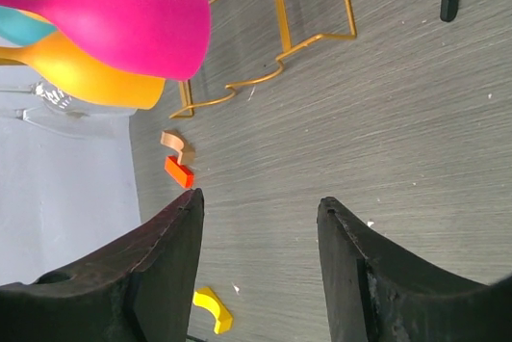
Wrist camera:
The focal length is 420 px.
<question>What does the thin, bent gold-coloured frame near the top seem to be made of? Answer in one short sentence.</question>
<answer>It seems to be made of metal wire.</answer>
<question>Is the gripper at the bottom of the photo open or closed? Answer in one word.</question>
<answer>Open</answer>
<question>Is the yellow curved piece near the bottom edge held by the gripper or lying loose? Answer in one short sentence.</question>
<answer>It is lying loose on the surface.</answer>
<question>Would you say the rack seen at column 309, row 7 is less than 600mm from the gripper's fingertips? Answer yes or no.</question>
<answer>Yes</answer>
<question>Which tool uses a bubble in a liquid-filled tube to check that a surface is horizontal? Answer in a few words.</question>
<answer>A spirit level</answer>
